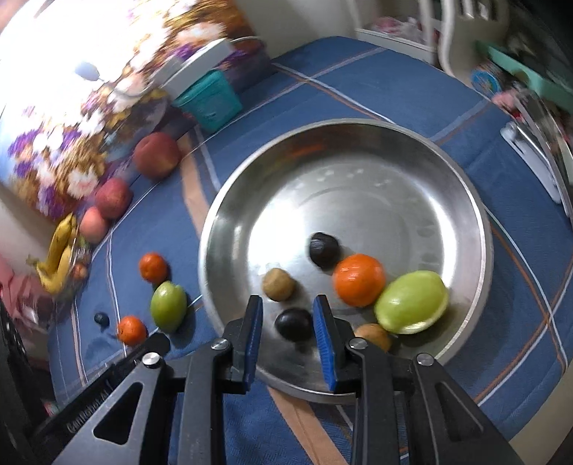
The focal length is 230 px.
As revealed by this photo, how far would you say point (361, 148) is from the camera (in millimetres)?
198

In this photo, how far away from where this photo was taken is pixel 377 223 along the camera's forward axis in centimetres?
17.9

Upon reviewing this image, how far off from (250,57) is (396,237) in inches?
15.10

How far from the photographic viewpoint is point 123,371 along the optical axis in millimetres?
91

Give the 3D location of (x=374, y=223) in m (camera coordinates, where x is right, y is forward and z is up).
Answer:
(0.074, 0.180, 0.008)

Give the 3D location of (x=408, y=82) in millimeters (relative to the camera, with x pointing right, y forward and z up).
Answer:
(175, 236, 220)

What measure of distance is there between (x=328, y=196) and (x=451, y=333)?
0.15 meters

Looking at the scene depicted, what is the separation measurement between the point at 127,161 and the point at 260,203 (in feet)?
1.07

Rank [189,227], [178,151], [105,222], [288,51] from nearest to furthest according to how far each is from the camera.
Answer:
[189,227], [178,151], [105,222], [288,51]

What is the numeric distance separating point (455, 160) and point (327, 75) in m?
0.24

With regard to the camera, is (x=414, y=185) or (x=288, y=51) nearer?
(x=414, y=185)

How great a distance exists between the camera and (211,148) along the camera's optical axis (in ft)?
0.98

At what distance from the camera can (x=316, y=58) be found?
13.03 inches

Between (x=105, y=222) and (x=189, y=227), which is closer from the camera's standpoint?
(x=189, y=227)

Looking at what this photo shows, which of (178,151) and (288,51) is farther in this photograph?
(288,51)

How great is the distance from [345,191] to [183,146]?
11.57 inches

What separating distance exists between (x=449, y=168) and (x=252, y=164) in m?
0.18

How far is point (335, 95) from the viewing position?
264 mm

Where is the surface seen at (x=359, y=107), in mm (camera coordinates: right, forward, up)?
(90, 241, 158)

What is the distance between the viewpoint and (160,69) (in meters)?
0.21

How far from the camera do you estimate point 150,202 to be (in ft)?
1.00

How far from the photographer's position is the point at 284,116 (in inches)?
10.78

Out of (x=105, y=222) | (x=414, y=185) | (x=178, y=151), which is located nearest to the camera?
(x=414, y=185)
